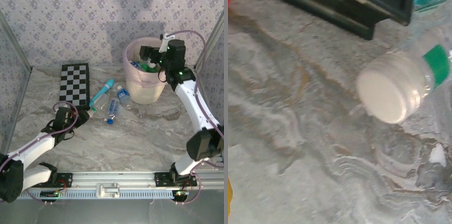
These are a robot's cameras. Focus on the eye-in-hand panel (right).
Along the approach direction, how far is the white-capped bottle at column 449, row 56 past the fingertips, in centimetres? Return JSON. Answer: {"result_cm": 10.0}
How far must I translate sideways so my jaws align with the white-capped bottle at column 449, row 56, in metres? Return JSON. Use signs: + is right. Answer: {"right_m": 0.054}
